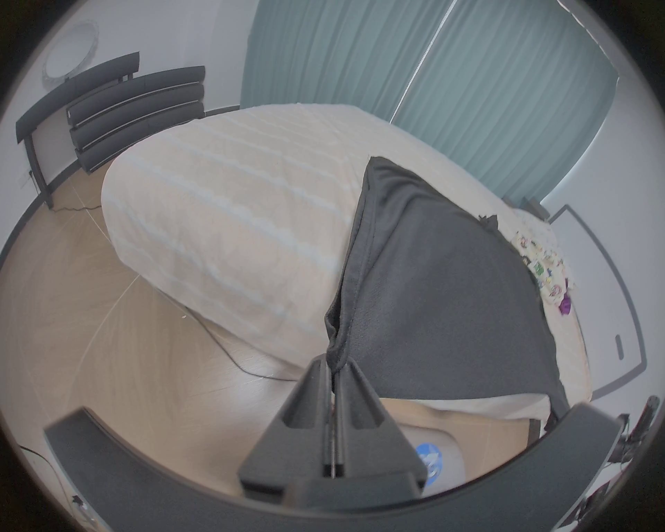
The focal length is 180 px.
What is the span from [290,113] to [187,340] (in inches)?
30.12

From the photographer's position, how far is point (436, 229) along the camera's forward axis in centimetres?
26.3

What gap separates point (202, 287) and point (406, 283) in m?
0.24

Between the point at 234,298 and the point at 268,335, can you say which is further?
the point at 268,335

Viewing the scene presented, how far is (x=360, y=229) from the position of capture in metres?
0.19

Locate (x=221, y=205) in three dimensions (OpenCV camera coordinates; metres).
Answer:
(-0.122, -0.068, 0.176)

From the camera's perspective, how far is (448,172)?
66.3cm

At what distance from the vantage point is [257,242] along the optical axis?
6.73 inches

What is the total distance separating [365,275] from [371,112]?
1.78 metres

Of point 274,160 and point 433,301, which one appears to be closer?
point 433,301

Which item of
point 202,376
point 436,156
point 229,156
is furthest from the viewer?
point 436,156

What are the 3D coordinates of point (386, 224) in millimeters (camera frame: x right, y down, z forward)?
(69, -52, 217)

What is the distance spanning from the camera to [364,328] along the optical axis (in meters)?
0.14

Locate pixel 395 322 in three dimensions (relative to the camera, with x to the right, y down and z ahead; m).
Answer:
(0.060, 0.053, 0.162)

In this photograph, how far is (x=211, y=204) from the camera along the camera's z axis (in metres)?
0.17

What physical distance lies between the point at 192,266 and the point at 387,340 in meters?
0.22

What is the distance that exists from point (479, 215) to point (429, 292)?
48.7 cm

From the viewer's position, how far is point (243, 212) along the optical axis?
18.0cm

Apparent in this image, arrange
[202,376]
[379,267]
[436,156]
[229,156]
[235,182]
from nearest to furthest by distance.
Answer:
[379,267] → [235,182] → [229,156] → [202,376] → [436,156]

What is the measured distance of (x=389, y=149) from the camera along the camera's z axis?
502mm

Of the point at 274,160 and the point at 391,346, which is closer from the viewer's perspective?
the point at 391,346

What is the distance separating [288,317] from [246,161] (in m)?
0.23

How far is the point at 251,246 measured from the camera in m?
0.17
